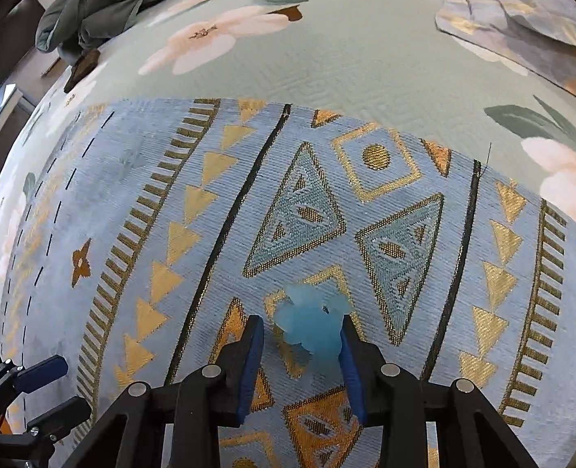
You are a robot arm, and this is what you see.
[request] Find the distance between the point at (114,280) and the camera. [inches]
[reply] 5.6 in
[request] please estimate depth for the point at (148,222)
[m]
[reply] 0.150 m
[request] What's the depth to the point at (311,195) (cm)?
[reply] 13.4 cm
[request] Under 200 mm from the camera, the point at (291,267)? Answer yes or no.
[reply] yes
